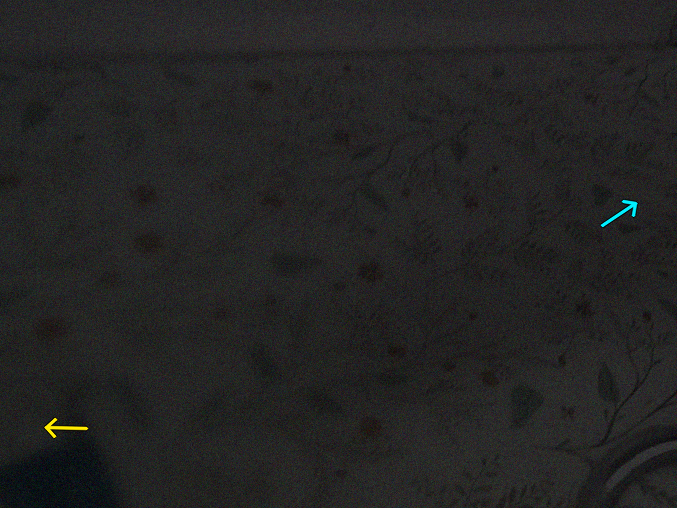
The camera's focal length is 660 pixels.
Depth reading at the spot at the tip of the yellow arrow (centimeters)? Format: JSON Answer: {"value_cm": 33.6}
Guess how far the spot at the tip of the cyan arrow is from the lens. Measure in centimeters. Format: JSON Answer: {"value_cm": 51.6}
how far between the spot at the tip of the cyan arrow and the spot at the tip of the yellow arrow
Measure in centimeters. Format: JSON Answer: {"value_cm": 42.8}
